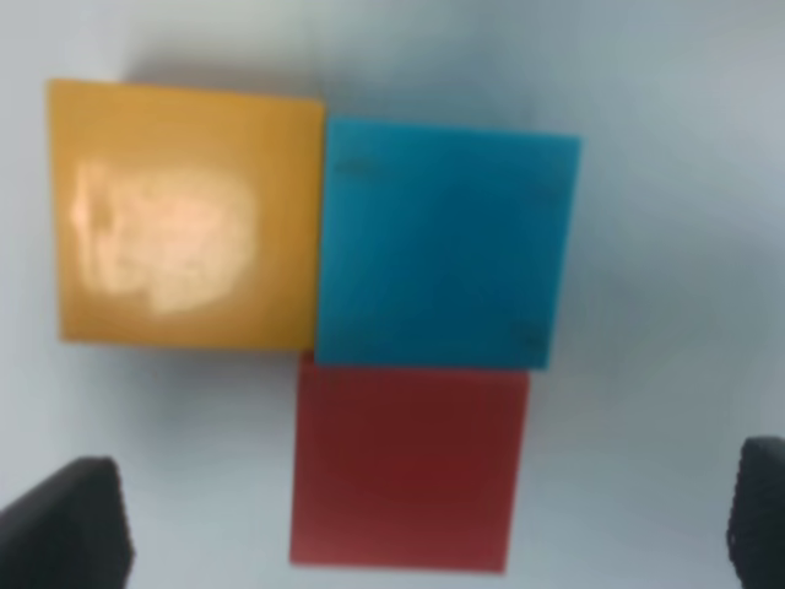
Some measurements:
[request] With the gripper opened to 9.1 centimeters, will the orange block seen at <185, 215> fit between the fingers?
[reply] yep
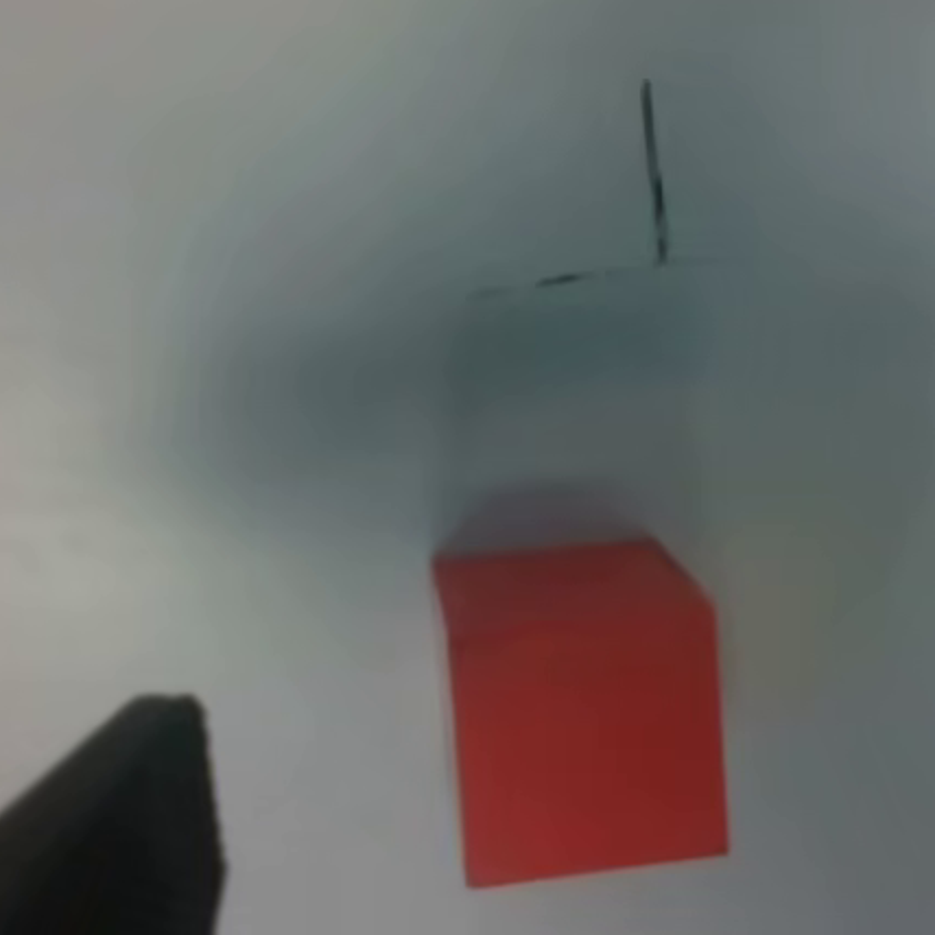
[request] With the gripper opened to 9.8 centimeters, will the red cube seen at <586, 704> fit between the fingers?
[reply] yep
